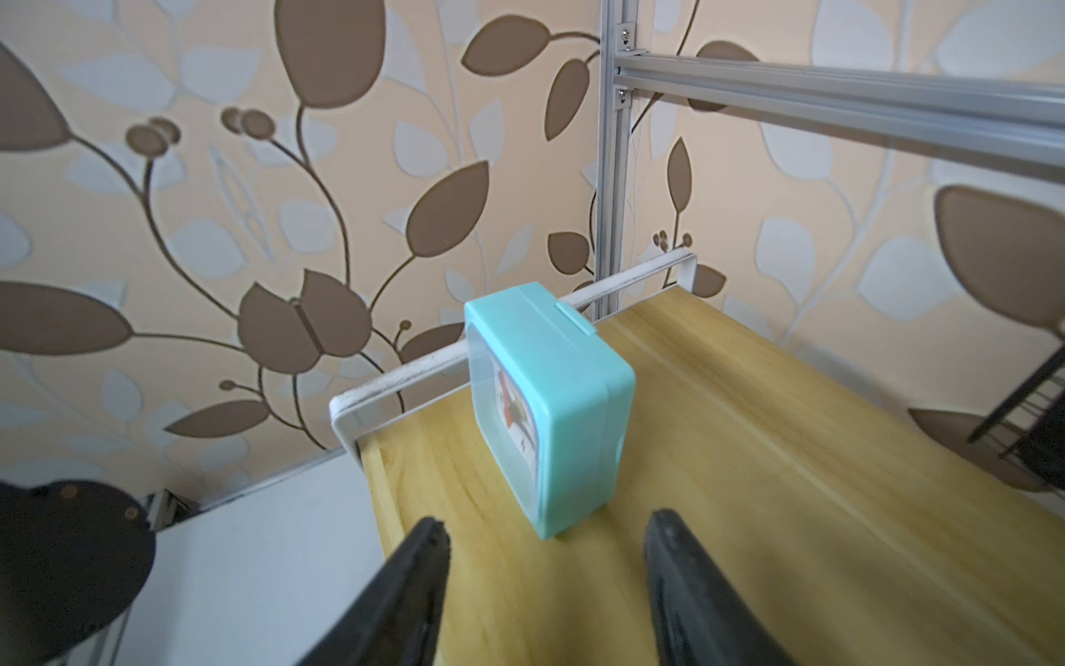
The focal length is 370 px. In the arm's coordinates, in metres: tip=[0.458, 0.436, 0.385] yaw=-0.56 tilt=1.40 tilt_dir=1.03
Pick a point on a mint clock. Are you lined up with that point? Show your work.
Mint clock: pixel (553, 414)
Spot straight below the gripper: (551, 601)
Offset right in the picture ≈ 0.004 m
Offset up in the picture ≈ 0.019 m
Picture right, in the arm's axes = (cos(yaw), sin(yaw)) = (cos(-0.56), sin(-0.56)) = (0.847, -0.531)
Picture up, in the arm's axes = (-sin(yaw), cos(yaw)) = (0.531, 0.847)
Move = offset right · picture right + offset up · picture up = 0.004 · (0.847, -0.531) + 0.019 · (0.531, 0.847) = (0.013, 0.014) m
Target = tip + move = (0.458, 0.436) + (0.013, 0.014) = (0.471, 0.450) m
Distance to move = √(0.013² + 0.014²) = 0.019 m
Lined up (within 0.02 m)? 0.019 < 0.02, so yes
